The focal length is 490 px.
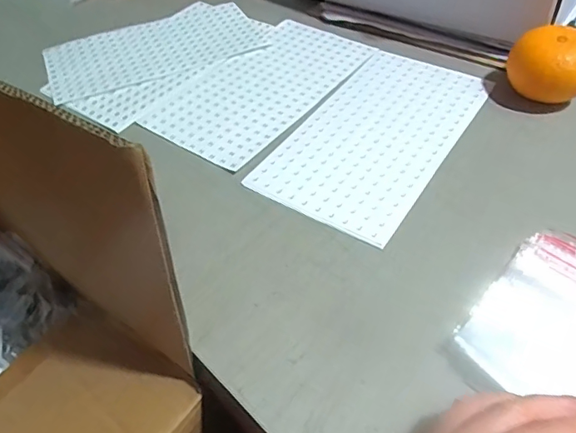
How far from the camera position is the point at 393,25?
0.539m

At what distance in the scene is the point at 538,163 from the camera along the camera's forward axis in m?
0.402

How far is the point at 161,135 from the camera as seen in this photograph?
43.8 cm

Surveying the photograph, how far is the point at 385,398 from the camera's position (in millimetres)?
277

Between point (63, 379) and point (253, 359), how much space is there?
0.524 ft

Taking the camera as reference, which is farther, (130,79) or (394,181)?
(130,79)

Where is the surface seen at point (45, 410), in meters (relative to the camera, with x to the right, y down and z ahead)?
(-0.169, 0.135, 0.340)

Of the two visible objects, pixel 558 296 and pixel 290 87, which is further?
pixel 290 87

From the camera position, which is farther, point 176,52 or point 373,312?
point 176,52

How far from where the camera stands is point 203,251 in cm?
35.3

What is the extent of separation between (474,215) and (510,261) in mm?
49

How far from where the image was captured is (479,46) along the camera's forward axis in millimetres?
497

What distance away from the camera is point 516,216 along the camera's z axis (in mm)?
365

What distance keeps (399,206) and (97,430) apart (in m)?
0.258

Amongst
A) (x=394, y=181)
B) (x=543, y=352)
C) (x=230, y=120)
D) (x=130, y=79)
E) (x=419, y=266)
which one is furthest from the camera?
(x=130, y=79)

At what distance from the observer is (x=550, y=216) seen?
37.1cm

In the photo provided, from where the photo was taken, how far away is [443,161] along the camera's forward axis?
39.7 centimetres

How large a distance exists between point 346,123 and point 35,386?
1.069 ft

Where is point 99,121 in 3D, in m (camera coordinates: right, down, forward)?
(-0.175, -0.088, 0.454)

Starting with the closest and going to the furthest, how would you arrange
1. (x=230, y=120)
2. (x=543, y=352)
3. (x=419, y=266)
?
(x=543, y=352), (x=419, y=266), (x=230, y=120)

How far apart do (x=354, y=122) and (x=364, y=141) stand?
0.026 m

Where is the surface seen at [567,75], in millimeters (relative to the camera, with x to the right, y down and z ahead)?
(229, -116, 401)

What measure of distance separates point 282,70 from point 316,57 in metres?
0.041
